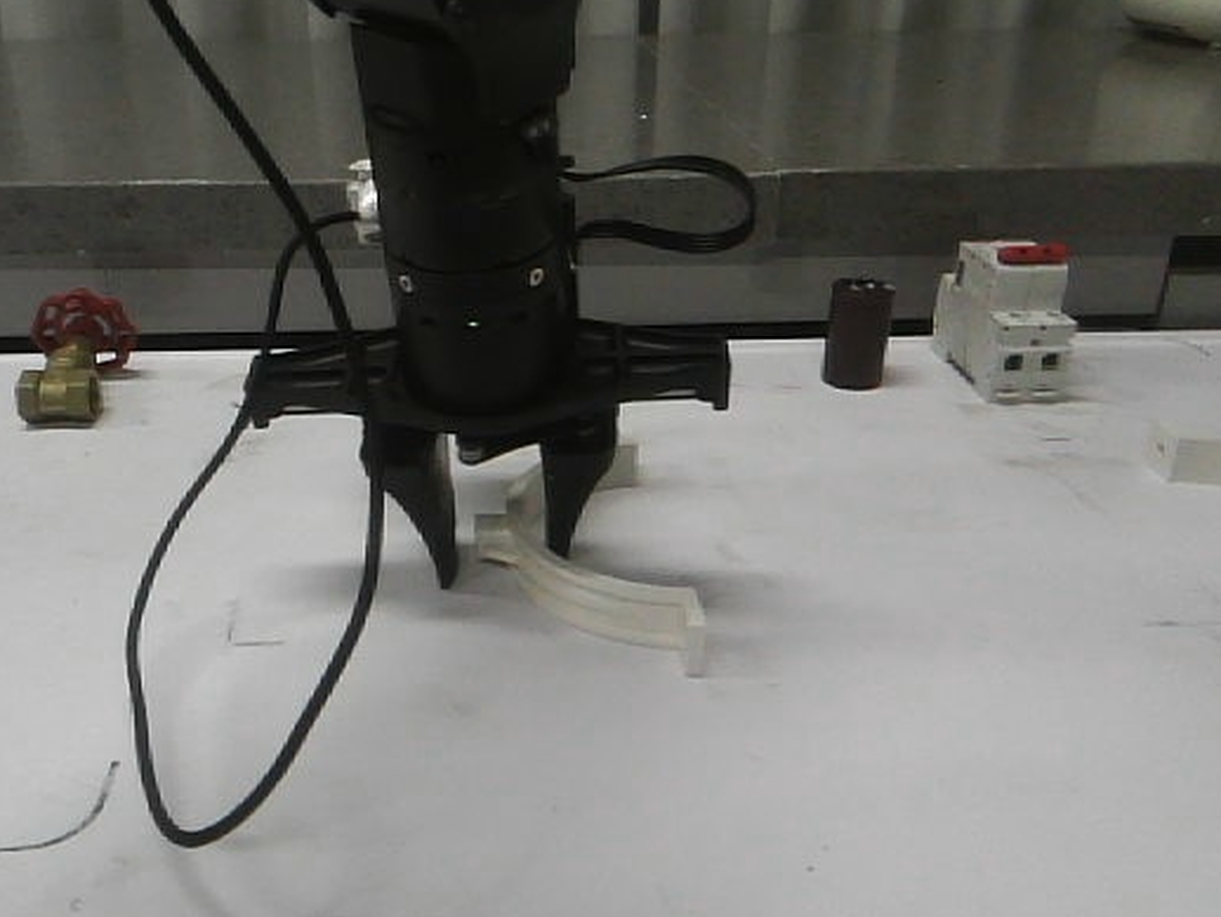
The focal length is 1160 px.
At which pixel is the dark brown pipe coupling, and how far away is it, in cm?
(861, 309), 57.4 cm
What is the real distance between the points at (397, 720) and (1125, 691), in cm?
23.5
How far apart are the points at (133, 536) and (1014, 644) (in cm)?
33.4
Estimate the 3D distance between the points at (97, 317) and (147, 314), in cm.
6.0
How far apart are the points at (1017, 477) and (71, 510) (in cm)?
40.9
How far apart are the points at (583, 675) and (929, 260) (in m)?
0.39
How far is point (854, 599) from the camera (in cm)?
42.4
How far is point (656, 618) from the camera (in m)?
0.39
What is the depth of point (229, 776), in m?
0.34
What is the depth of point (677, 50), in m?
1.21
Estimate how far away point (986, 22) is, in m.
1.24
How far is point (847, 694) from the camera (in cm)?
37.4
